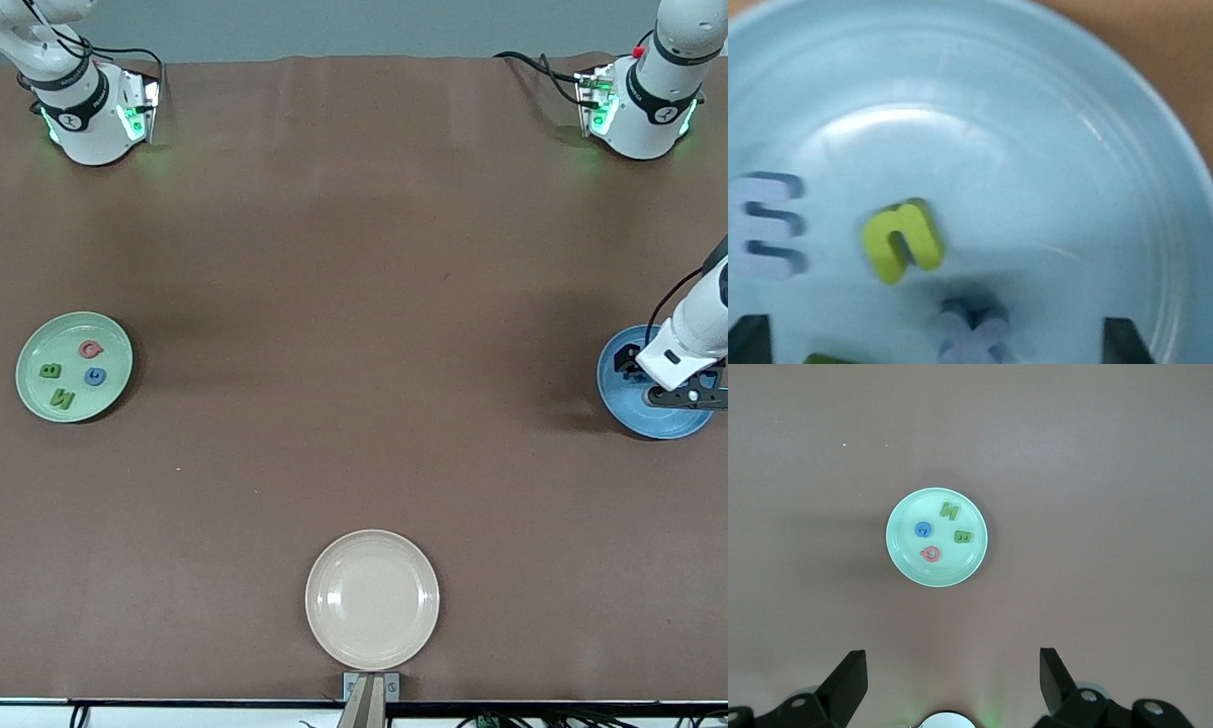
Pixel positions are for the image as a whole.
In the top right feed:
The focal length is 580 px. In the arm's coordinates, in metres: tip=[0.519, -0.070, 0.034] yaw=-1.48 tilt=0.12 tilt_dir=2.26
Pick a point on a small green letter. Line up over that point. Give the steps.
Small green letter: at (904, 242)
Spot straight below the gripper: (950, 305)
Error right in the image ≈ -0.016 m
Error up in the image ≈ 0.021 m
Image right, in the arm's axes = (cos(yaw), sin(yaw)) = (cos(-1.48), sin(-1.48)) = (0.091, -0.996)
Image up, in the arm's axes = (-sin(yaw), cos(yaw)) = (0.996, 0.091)
Move = error right × image right + error up × image up = -0.016 × (0.091, -0.996) + 0.021 × (0.996, 0.091) = (0.019, 0.018) m
Target = tip + move = (0.519, -0.070) + (0.019, 0.018) = (0.538, -0.052) m
Length of the move = √(0.019² + 0.018²) = 0.026 m
Lined up before moving (within 0.02 m)? 0.026 ≥ 0.02, so no
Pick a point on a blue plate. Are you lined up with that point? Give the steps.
Blue plate: at (1114, 157)
Spot straight below the gripper: (950, 305)
Error right in the image ≈ 0.053 m
Error up in the image ≈ 0.050 m
Image right, in the arm's axes = (cos(yaw), sin(yaw)) = (cos(-1.48), sin(-1.48)) = (0.091, -0.996)
Image up, in the arm's axes = (-sin(yaw), cos(yaw)) = (0.996, 0.091)
Move = error right × image right + error up × image up = 0.053 × (0.091, -0.996) + 0.050 × (0.996, 0.091) = (0.055, -0.048) m
Target = tip + move = (0.519, -0.070) + (0.055, -0.048) = (0.574, -0.118) m
Length of the move = √(0.055² + (-0.048)²) = 0.073 m
Lined up (within 0.02 m)? 0.073 ≥ 0.02, so no
